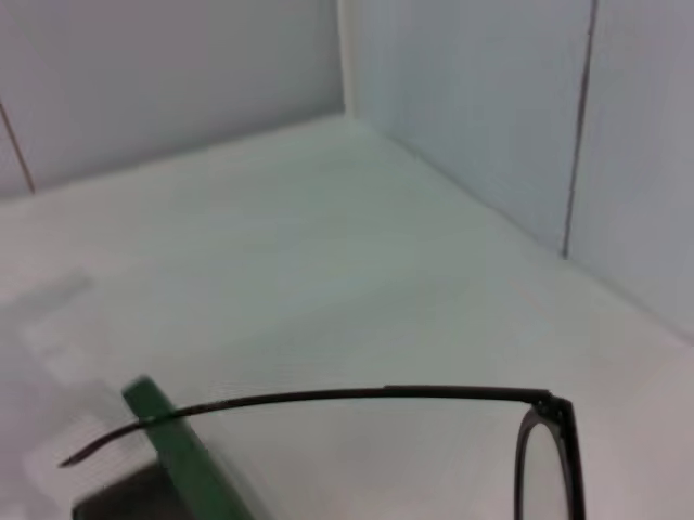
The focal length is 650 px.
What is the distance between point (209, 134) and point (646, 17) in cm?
54.1

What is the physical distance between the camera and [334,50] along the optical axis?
2.699 feet

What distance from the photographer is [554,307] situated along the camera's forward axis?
1.684 feet

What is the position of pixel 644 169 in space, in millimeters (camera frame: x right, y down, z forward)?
(195, -62, 444)

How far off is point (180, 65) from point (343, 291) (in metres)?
0.36

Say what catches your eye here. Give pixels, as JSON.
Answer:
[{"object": "black glasses", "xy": [542, 433]}]

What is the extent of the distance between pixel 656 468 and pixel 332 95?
0.61 meters

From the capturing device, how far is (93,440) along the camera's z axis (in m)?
0.44

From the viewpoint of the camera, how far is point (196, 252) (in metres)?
0.61

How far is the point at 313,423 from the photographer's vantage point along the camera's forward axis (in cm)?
44.0

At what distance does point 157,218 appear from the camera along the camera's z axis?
0.67 meters

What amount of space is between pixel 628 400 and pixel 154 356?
13.34 inches

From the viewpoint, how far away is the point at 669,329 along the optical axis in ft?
1.57

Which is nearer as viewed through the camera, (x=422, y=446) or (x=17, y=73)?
(x=422, y=446)

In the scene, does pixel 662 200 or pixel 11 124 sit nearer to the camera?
pixel 662 200

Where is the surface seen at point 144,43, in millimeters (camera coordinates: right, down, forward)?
(-225, -235, 711)

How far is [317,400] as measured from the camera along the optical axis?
17.96 inches

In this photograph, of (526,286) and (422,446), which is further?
(526,286)
